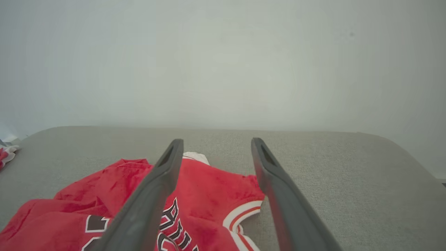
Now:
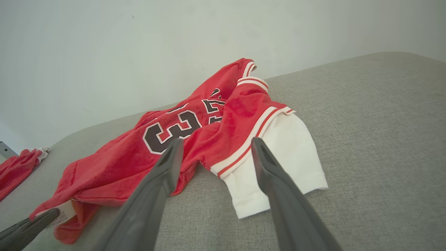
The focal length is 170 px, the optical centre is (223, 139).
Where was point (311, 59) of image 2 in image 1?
[306, 117]
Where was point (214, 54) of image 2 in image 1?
[214, 88]
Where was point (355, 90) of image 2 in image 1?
[333, 195]
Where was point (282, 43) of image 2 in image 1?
[282, 95]
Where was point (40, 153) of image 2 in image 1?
[6, 155]
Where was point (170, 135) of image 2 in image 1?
hidden
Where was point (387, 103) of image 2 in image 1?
[357, 226]
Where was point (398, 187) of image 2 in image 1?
out of view
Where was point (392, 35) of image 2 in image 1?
[388, 115]
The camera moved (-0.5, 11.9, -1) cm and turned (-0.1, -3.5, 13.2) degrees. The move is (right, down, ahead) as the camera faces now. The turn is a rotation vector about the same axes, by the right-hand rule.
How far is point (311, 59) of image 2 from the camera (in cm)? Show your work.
Match in image 1: (306, 117)
Lens distortion: small
With the camera's turn undone = (306, 117) rotated by (0.1, 3.5, -13.2) degrees = (312, 96)
Disparity in y = 96 − 59 = 37 px
Pixels from centre = 96 − 139 = -43 px
Depth = (focal length × move down − pixels from centre × move ahead) ÷ disparity = (170 × 11.9 − (-43) × (-1)) ÷ 37 = (2023 − 43) ÷ 37 = 1980 ÷ 37 = 53.5 cm
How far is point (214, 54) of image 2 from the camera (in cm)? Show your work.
Match in image 1: (214, 88)
Lens distortion: small
With the camera's turn undone = (214, 88) rotated by (0.1, 3.5, -13.2) degrees = (213, 90)
Disparity in y = 90 − 54 = 36 px
Pixels from centre = 90 − 139 = -49 px
Depth = (focal length × move down − pixels from centre × move ahead) ÷ disparity = (170 × 11.9 − (-49) × (-1)) ÷ 36 = (2023 − 49) ÷ 36 = 1974 ÷ 36 = 54.8 cm
